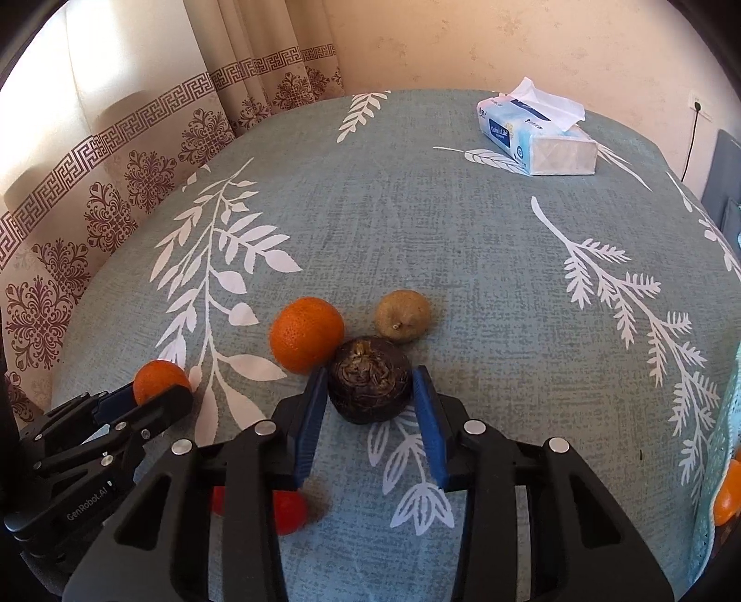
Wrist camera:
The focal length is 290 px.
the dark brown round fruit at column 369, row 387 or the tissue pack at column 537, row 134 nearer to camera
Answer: The dark brown round fruit is closer.
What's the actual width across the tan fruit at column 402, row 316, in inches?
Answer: It measures about 1.1 inches.
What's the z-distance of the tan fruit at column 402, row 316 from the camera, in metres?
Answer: It's 0.135 metres away.
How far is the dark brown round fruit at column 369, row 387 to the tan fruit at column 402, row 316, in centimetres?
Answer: About 4.1 centimetres, straight-line.
